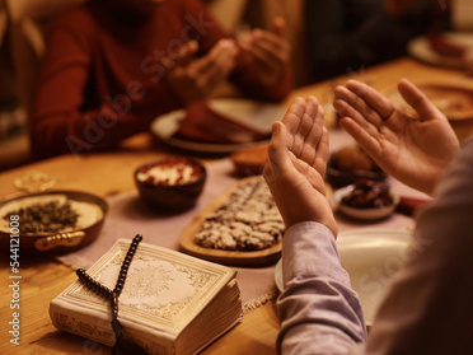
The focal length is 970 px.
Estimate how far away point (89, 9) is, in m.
2.254
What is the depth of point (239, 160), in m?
1.830
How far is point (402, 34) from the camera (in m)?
2.913
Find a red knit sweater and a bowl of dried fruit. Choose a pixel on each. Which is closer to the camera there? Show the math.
Red knit sweater: pixel (122, 74), depth ≈ 227.0 cm
Bowl of dried fruit: pixel (171, 183), depth ≈ 171.2 cm
Depths: 171.2 < 227.0
Answer: bowl of dried fruit
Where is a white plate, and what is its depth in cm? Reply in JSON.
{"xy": [369, 264], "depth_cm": 155.7}
